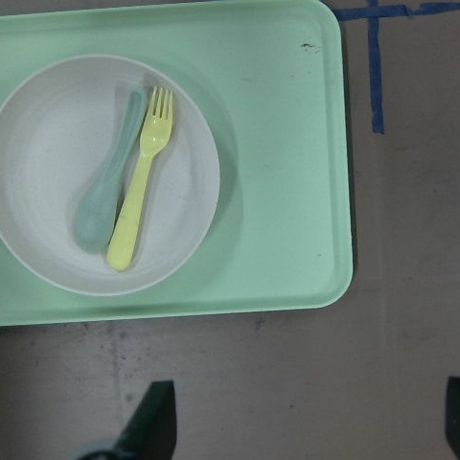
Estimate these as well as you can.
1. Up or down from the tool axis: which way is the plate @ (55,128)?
up
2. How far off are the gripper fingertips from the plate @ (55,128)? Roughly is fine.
33 cm
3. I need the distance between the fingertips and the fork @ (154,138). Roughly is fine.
27 cm
